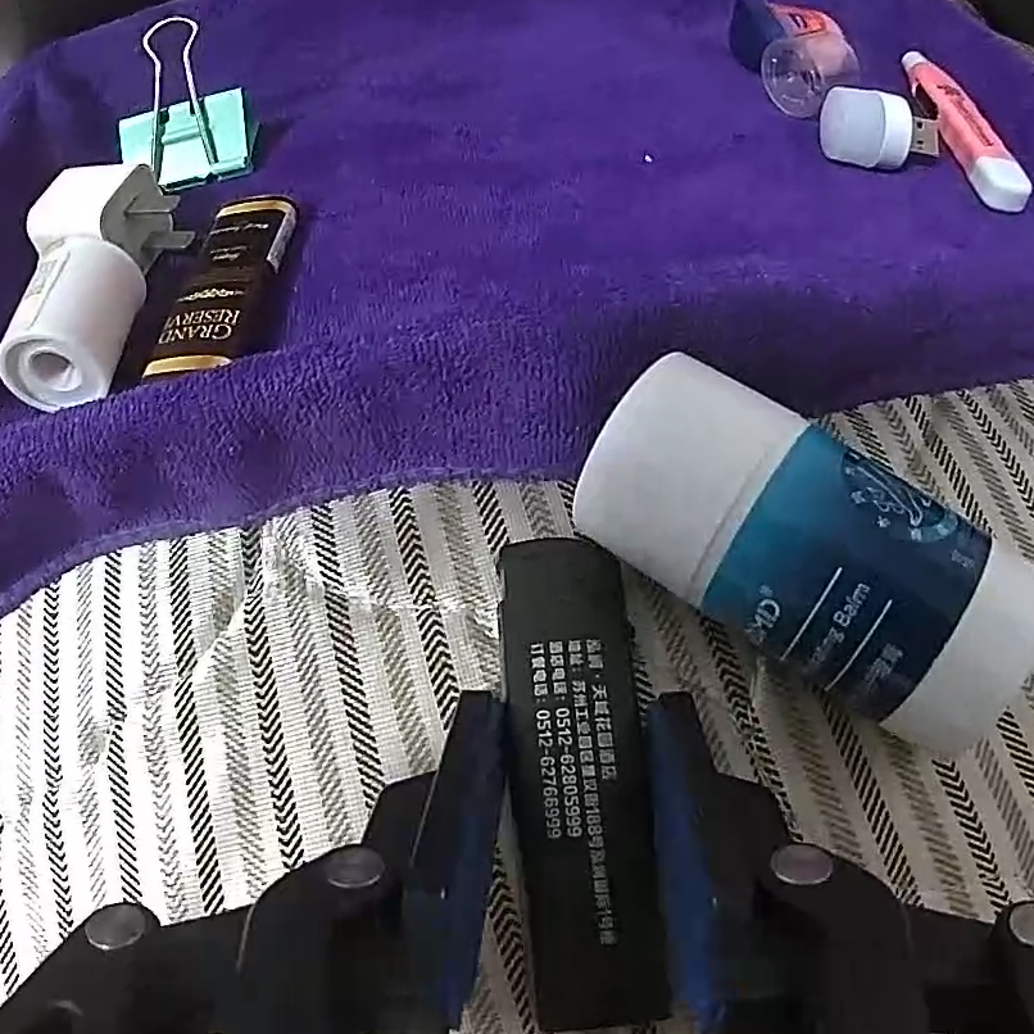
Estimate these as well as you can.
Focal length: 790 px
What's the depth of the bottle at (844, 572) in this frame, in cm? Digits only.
10.6
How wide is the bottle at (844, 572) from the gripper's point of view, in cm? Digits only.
3.3
